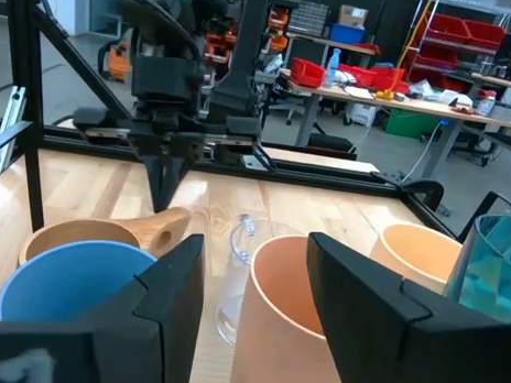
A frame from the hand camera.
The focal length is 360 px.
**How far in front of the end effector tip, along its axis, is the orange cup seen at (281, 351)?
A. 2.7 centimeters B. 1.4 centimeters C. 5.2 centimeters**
A

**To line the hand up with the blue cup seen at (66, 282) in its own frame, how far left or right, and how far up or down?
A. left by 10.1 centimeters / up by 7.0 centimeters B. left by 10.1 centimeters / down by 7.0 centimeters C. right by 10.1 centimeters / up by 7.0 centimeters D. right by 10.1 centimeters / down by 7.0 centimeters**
B

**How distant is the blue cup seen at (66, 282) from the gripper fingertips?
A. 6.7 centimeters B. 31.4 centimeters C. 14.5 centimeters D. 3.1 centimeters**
C

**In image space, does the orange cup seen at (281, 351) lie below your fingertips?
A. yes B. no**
A

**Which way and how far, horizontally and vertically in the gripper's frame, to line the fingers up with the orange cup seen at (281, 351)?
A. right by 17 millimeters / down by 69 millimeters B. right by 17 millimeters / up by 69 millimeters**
A

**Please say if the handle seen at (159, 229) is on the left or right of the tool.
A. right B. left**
B

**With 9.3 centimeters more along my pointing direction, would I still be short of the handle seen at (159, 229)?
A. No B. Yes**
B

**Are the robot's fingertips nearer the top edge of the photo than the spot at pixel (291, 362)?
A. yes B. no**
A

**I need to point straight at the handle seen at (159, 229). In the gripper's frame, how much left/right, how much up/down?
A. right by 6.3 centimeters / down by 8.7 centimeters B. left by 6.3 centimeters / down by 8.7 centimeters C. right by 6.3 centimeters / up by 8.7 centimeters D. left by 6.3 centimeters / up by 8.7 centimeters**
B

